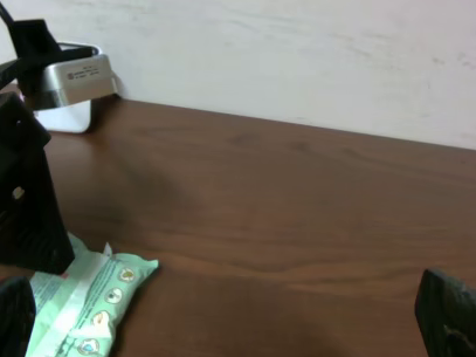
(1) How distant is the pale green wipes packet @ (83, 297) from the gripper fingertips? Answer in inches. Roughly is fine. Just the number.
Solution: 7
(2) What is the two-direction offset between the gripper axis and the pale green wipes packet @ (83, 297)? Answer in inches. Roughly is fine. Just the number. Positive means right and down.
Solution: -4, 4
